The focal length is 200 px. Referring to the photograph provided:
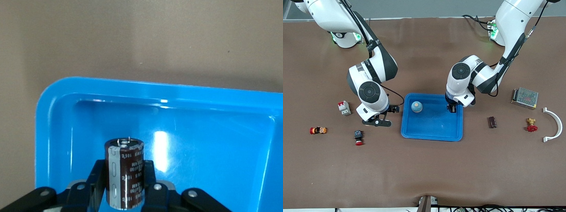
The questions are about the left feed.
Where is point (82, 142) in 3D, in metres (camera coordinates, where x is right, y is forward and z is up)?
(-0.061, 0.208, -0.039)

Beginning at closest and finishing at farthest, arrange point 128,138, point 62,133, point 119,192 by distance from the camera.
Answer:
point 119,192, point 128,138, point 62,133

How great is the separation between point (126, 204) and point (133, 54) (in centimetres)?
13.4

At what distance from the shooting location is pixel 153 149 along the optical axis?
214 millimetres

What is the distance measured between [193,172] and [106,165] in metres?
0.115

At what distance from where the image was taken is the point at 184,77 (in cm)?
20.5

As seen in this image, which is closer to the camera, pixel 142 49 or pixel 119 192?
pixel 119 192

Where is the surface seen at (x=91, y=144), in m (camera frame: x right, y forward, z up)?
(-0.052, 0.209, -0.041)

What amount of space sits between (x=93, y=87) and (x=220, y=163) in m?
0.158

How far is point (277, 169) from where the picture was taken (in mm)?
214

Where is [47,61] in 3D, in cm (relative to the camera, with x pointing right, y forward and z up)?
(-9.4, 19.6, 4.4)

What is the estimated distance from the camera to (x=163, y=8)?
19.3 cm

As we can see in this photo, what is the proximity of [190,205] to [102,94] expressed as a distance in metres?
0.108

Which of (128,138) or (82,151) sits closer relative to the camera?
(128,138)

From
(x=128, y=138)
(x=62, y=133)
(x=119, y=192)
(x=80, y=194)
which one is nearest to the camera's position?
(x=80, y=194)

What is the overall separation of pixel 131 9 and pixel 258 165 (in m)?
0.214

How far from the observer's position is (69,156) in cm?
20.8

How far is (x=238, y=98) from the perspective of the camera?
177 mm

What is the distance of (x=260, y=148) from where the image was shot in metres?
0.220

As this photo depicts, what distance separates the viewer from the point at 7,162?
21.0cm

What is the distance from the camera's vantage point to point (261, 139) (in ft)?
0.715

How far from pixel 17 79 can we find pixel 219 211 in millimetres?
206
